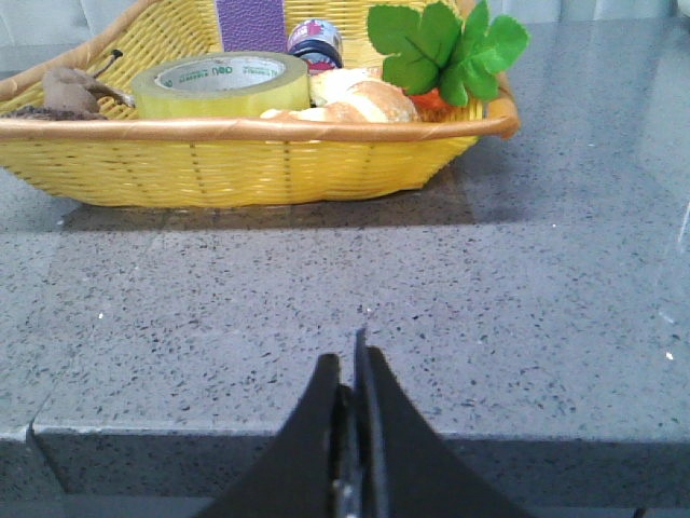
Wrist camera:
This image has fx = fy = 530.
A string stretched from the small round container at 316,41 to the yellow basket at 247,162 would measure 194 mm.
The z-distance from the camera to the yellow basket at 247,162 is 266 mm.
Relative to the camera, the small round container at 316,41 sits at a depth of 418 mm.
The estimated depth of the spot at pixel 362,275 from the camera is 250 mm.
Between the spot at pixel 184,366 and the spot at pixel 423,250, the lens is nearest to the spot at pixel 184,366.
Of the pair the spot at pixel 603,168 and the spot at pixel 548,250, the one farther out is the spot at pixel 603,168.
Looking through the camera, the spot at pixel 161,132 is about 247 mm away.
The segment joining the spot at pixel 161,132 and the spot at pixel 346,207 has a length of 109 mm.
